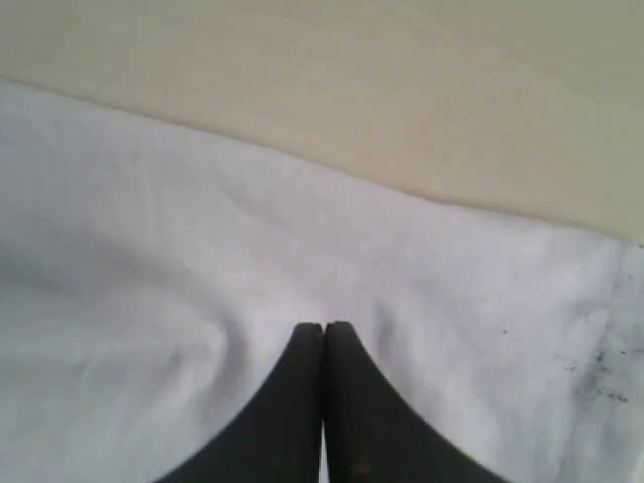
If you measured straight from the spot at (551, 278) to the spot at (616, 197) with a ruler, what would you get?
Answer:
Straight line: 36 millimetres.
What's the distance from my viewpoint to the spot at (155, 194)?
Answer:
Roughly 177 millimetres.
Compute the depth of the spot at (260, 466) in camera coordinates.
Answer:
I'd estimate 63 millimetres.
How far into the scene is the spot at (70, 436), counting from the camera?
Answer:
Estimated at 167 millimetres.
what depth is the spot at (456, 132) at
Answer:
The depth is 177 millimetres.
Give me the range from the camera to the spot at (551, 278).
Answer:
It's about 169 millimetres away.
